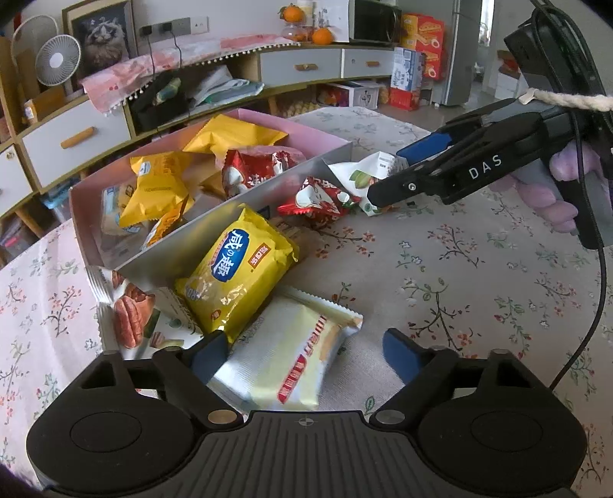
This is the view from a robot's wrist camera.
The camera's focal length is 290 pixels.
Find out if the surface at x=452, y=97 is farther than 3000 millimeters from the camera no
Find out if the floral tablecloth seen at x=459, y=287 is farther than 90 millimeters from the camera yes
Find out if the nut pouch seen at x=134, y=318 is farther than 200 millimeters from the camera no
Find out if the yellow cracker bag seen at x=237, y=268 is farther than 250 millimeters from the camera no
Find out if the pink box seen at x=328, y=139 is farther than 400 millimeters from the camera no
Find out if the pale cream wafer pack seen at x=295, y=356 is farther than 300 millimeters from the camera no
